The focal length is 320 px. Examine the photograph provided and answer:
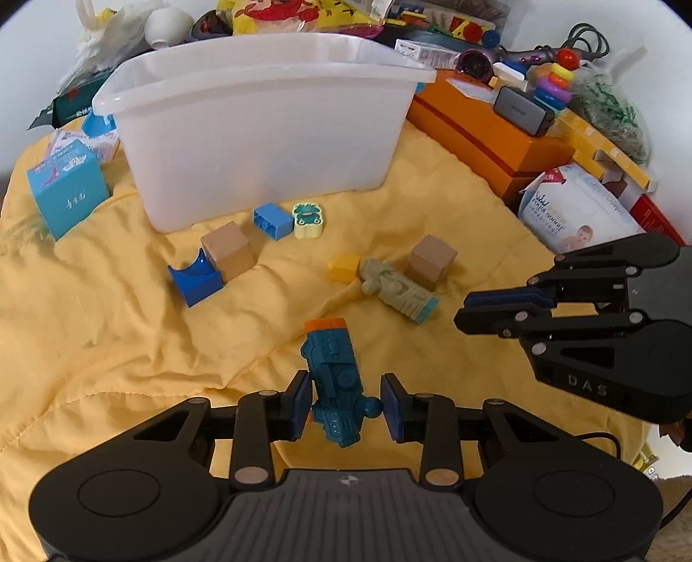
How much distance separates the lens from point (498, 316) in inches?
6.28

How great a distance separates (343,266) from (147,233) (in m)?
0.170

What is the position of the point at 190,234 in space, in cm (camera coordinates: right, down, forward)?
(-13.2, -6.2, 24.9)

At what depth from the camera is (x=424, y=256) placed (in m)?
0.242

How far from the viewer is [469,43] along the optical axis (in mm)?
438

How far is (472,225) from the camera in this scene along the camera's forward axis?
302mm

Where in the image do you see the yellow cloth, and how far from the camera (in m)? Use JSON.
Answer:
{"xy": [87, 346], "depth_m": 0.177}

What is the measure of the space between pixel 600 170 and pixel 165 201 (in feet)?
1.713

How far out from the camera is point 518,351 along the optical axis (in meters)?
0.233

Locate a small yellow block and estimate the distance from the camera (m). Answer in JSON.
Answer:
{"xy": [344, 267], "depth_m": 0.238}

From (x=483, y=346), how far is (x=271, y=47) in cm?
37.2

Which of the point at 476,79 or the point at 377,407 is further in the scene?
the point at 476,79

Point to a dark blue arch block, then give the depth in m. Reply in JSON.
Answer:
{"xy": [195, 279], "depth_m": 0.212}

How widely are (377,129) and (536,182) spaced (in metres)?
0.202

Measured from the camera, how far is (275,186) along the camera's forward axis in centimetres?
26.6

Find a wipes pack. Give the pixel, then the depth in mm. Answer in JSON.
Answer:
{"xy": [580, 212], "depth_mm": 274}

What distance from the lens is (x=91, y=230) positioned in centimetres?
23.4

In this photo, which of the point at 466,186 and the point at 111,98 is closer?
the point at 111,98

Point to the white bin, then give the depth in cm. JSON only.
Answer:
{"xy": [260, 143], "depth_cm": 22.1}

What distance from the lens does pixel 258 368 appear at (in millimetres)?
198

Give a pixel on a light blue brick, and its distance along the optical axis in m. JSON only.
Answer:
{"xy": [273, 221], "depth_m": 0.256}

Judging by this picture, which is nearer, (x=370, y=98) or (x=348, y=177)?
(x=370, y=98)

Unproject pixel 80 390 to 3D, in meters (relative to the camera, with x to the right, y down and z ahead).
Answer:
(-0.181, 0.057, 0.159)
